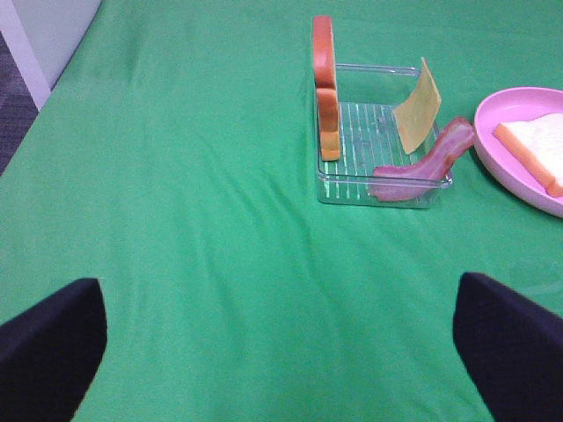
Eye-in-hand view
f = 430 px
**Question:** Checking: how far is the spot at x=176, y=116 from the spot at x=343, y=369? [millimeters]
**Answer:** Around 353mm

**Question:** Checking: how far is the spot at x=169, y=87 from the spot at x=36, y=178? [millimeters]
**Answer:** Around 202mm

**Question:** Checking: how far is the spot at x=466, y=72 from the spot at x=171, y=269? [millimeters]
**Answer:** Around 500mm

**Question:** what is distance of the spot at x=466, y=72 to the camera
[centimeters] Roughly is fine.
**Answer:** Around 63cm

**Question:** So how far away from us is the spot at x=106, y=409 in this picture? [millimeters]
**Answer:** Around 326mm

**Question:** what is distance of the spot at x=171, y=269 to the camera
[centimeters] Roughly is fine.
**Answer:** Around 40cm

